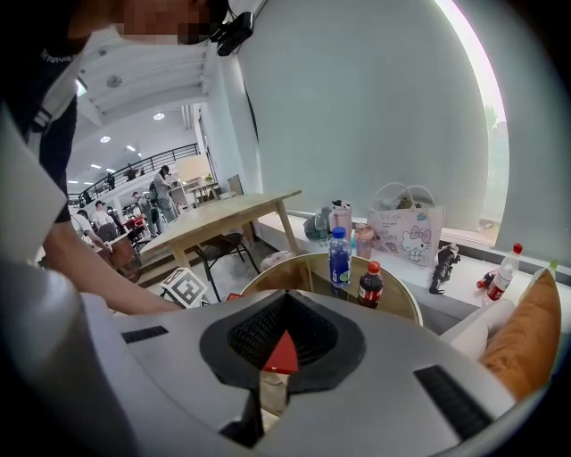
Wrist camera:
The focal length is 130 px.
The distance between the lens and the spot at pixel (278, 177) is 1.29 m.
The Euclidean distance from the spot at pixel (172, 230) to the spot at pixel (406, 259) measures 1.11 m.
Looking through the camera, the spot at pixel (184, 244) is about 0.51 m away.
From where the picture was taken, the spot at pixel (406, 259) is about 0.48 m away.
